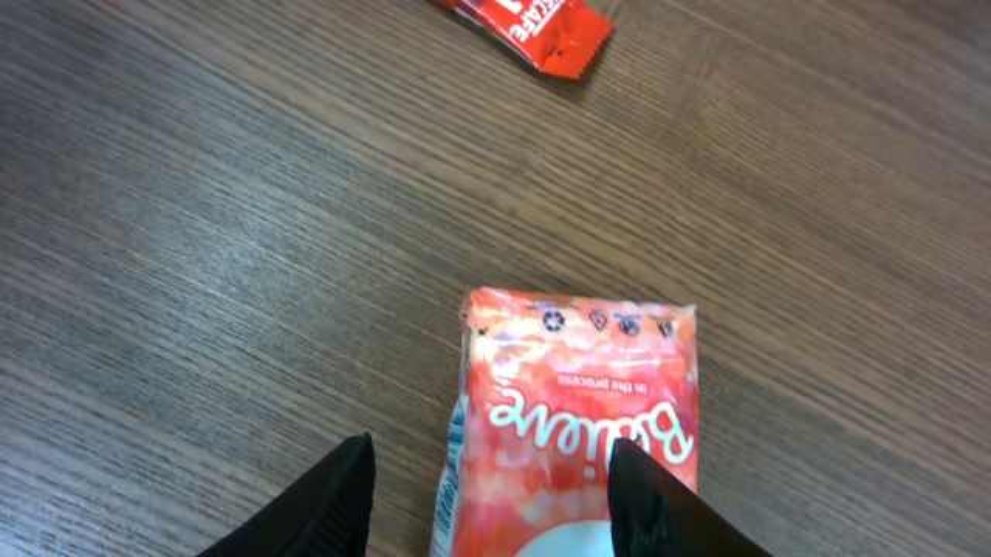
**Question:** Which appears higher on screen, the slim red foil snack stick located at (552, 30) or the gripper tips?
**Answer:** the slim red foil snack stick located at (552, 30)

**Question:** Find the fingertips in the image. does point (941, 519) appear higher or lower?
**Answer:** lower

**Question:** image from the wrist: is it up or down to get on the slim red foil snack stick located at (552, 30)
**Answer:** up

